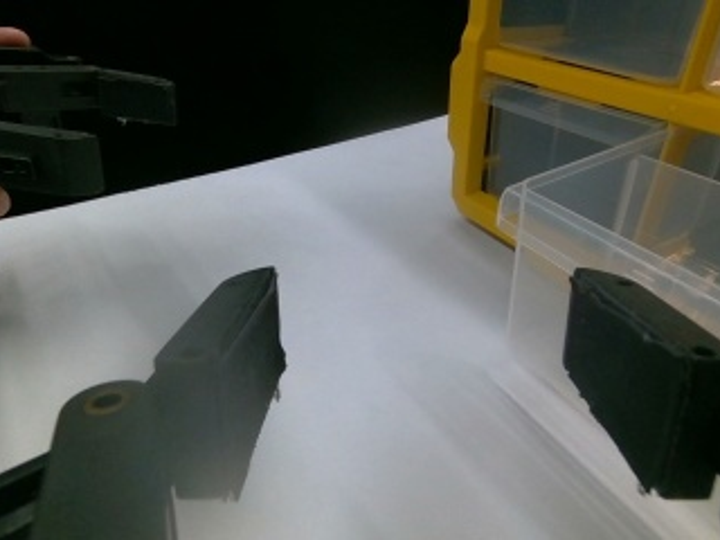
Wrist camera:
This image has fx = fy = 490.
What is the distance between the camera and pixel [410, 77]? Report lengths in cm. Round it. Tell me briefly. 86 cm, roughly.
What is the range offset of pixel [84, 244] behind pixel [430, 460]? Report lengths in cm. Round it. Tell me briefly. Around 15 cm deeper.
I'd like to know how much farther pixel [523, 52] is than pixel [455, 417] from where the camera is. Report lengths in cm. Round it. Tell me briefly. About 6 cm.
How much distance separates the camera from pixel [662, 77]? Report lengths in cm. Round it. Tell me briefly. 21 cm, roughly.
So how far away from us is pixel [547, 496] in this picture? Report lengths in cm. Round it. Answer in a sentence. I'd say 18 cm.
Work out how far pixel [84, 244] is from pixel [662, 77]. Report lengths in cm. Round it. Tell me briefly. approx 37 cm
